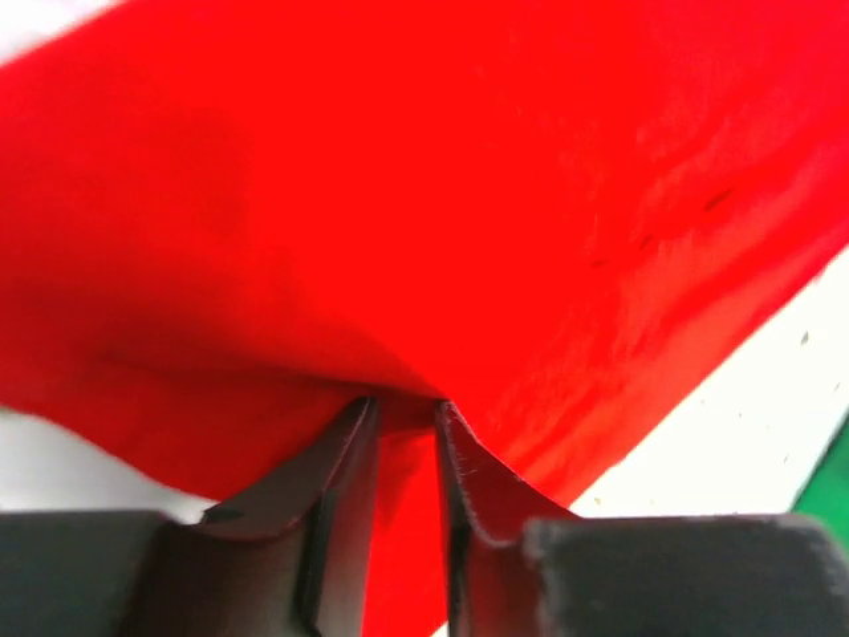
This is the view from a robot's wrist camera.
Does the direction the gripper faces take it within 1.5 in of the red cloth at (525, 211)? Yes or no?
No

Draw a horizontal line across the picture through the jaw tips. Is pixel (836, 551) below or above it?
Below

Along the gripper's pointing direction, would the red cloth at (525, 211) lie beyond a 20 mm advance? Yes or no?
Yes

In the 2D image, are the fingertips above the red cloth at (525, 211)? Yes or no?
No

